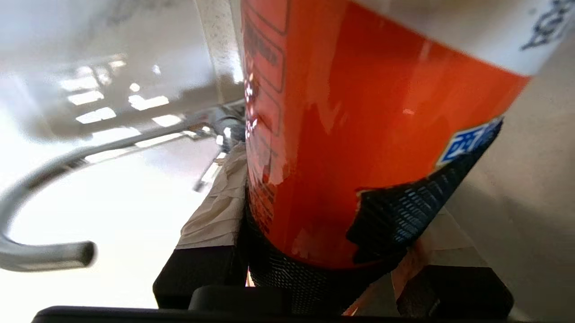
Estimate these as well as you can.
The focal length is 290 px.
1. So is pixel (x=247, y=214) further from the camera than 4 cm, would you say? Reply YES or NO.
YES
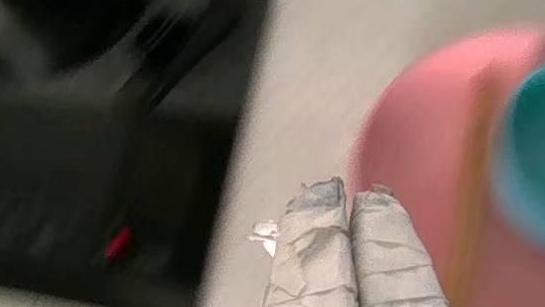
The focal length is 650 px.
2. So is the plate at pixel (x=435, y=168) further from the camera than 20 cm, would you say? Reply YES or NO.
YES
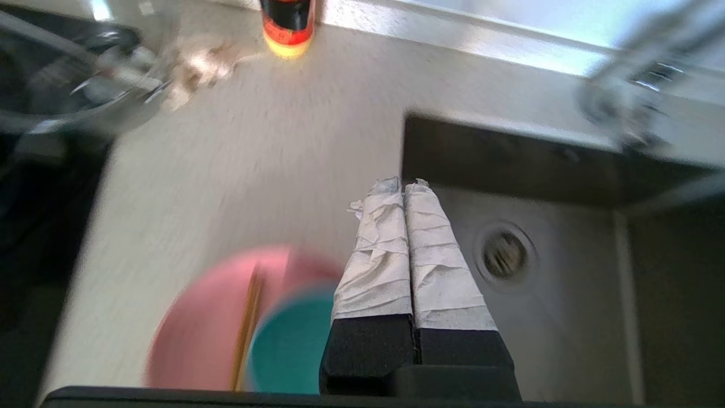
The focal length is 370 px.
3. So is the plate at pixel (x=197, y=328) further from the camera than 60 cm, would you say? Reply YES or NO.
NO
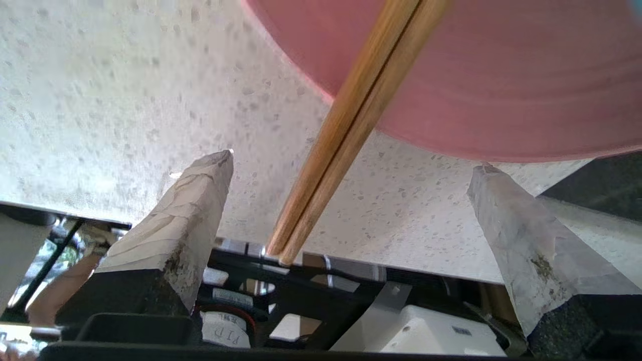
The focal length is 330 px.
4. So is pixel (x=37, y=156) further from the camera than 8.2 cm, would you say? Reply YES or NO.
YES
